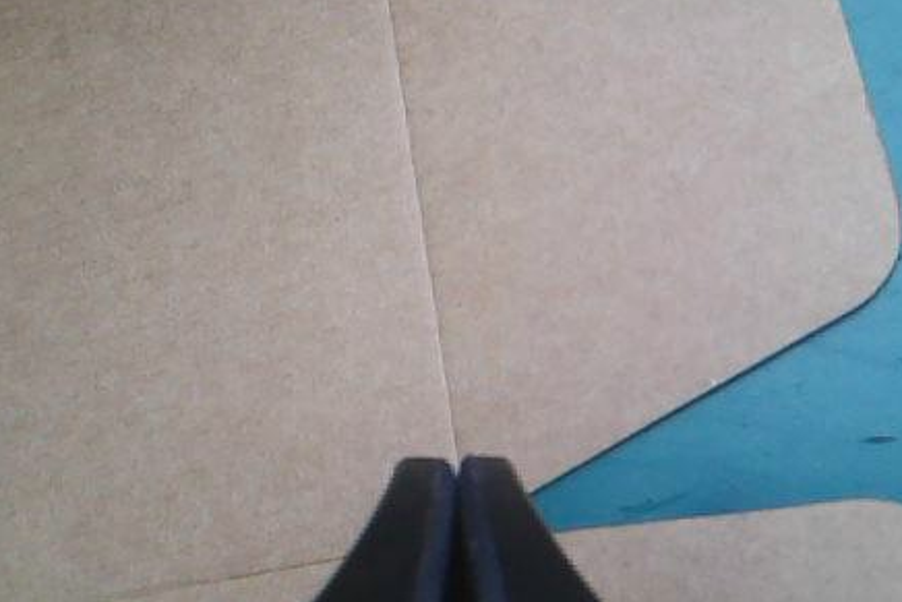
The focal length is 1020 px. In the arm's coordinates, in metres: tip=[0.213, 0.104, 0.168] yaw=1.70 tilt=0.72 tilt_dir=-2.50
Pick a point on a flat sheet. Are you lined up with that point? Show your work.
Flat sheet: pixel (94, 228)
Where the gripper would land if lowered straight down: (627, 531)
Gap right in the image ≈ -0.141 m
Gap up in the image ≈ 0.076 m
Image right, in the arm's axes = (cos(yaw), sin(yaw)) = (cos(1.70), sin(1.70)) = (-0.129, 0.992)
Image up, in the arm's axes = (-sin(yaw), cos(yaw)) = (-0.992, -0.129)
Move = gap right × image right + gap up × image up = -0.141 × (-0.129, 0.992) + 0.076 × (-0.992, -0.129) = (-0.057, -0.150) m
New position = tip + move = (0.213, 0.104) + (-0.057, -0.150) = (0.156, -0.046) m
Length of the move = √((-0.057)² + (-0.150)²) = 0.160 m
Lined up (within 0.02 m)? 0.160 ≥ 0.02, so no
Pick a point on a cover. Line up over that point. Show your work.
Cover: pixel (838, 197)
Where the gripper would land if lowered straight down: (627, 531)
Gap right in the image ≈ 0.045 m
Gap up in the image ≈ 0.065 m
Image right, in the arm's axes = (cos(yaw), sin(yaw)) = (cos(1.70), sin(1.70)) = (-0.129, 0.992)
Image up, in the arm's axes = (-sin(yaw), cos(yaw)) = (-0.992, -0.129)
Move = gap right × image right + gap up × image up = 0.045 × (-0.129, 0.992) + 0.065 × (-0.992, -0.129) = (-0.070, 0.036) m
New position = tip + move = (0.213, 0.104) + (-0.070, 0.036) = (0.143, 0.140) m
Length of the move = √((-0.070)² + 0.036²) = 0.079 m
Lined up before moving (within 0.02 m)? 0.079 ≥ 0.02, so no
